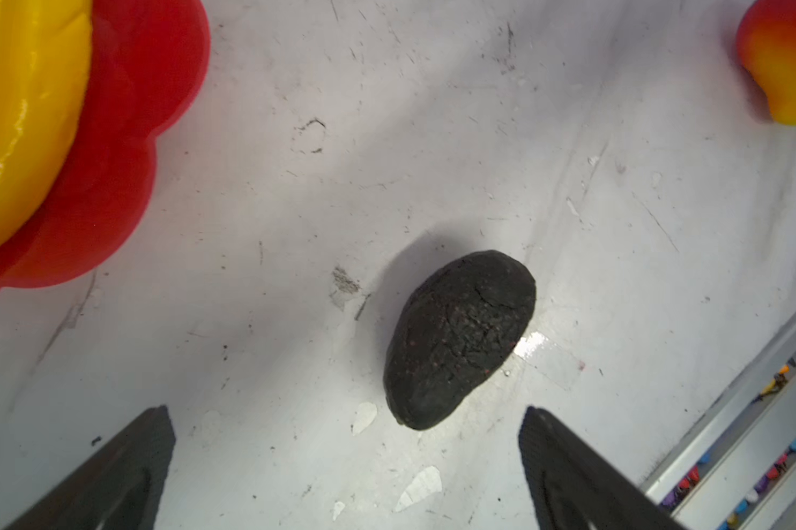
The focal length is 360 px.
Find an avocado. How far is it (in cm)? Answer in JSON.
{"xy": [467, 314], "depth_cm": 16.5}
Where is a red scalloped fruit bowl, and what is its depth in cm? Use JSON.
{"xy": [152, 42], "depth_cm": 20.3}
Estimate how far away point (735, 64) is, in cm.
24.1
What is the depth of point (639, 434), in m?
0.205
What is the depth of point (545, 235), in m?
0.219
